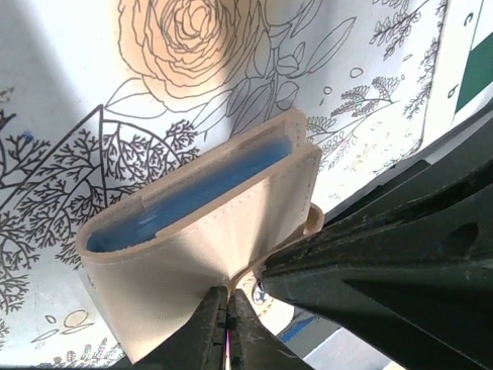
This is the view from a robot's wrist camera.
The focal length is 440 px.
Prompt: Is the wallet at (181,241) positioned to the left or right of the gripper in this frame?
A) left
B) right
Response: A) left

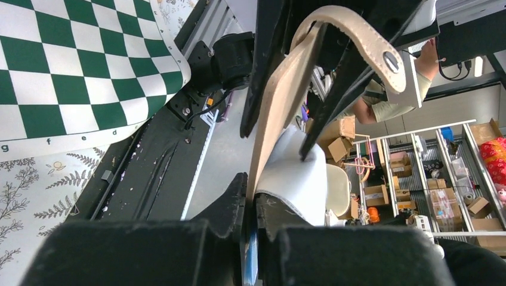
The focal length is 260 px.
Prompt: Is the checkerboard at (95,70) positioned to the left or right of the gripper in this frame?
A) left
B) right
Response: A) left

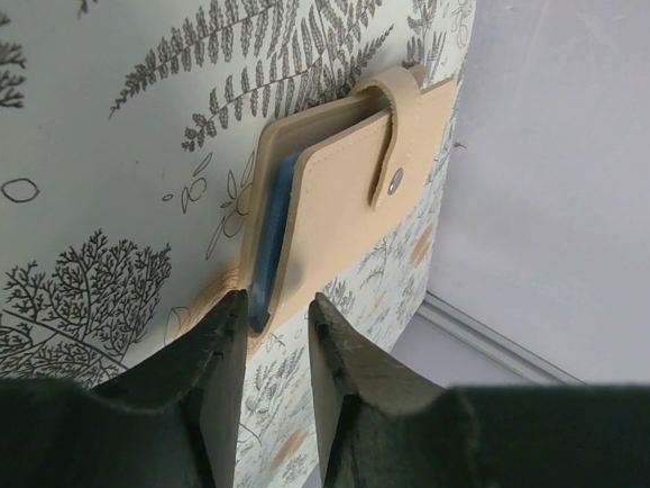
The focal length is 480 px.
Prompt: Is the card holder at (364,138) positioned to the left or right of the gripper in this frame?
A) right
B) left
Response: A) right

